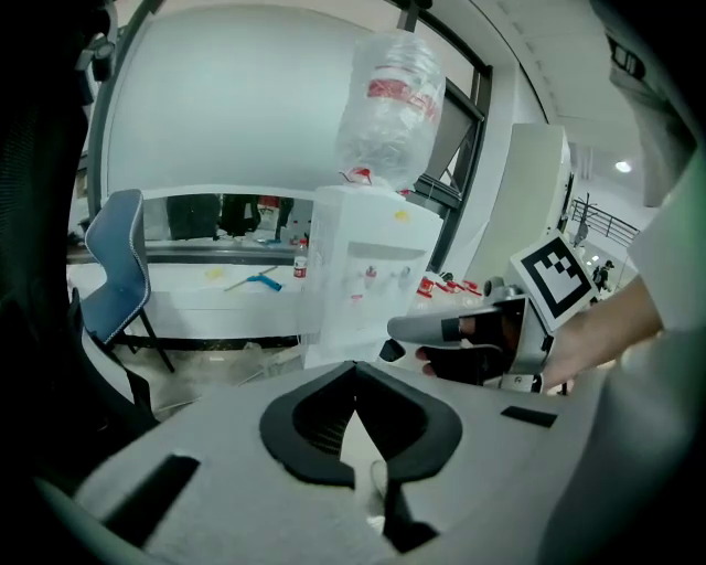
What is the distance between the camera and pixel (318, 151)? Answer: Maybe 79.1 cm.
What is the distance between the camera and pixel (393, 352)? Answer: Maybe 88.1 cm.
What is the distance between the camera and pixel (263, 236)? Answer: Maybe 118.3 cm.
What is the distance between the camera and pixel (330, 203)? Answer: Maybe 35.7 cm.
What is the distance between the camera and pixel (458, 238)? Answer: Maybe 130.8 cm.
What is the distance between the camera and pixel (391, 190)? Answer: Maybe 38.2 cm.
